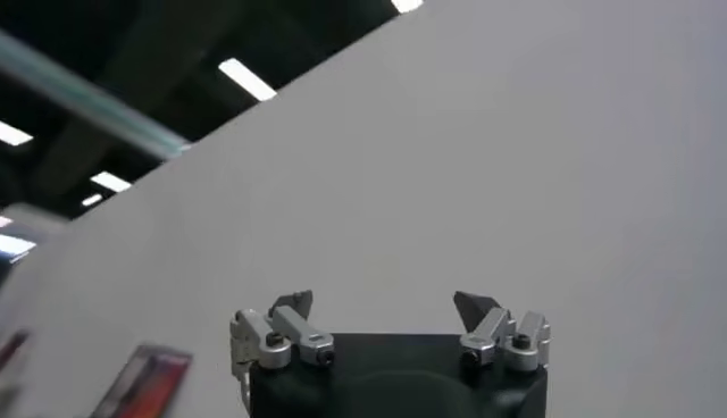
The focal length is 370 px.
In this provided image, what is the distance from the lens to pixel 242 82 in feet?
14.186

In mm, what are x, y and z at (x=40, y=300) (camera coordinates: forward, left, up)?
(1711, 1519, -416)

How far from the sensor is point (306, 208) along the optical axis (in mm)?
971

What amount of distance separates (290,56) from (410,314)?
4.140 meters

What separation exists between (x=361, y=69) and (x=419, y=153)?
1.402 feet

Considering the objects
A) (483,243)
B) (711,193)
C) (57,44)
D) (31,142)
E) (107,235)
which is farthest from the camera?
(31,142)

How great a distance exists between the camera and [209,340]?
3.165 feet

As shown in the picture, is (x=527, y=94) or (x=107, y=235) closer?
(x=527, y=94)

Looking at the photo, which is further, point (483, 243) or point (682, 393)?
point (483, 243)

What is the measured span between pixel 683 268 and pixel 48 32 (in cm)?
507.8

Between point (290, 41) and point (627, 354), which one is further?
point (290, 41)

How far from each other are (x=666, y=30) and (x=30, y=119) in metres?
5.623

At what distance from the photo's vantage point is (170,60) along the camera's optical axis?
12.555 ft

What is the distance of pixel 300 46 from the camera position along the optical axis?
163.03 inches

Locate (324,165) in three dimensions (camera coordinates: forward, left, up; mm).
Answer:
(1005, 117, 122)

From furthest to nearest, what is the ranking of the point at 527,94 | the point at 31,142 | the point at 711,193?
the point at 31,142, the point at 527,94, the point at 711,193

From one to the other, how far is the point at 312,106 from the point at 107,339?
3.435 feet

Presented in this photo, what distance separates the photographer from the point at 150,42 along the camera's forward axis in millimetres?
3714

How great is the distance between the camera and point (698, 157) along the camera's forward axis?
51.4cm

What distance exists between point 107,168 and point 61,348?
4.220 m

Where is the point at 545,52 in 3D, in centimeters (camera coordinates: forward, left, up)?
(74.5, -35.9, 31.8)

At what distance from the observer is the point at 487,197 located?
0.678 meters

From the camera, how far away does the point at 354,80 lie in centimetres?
109.9
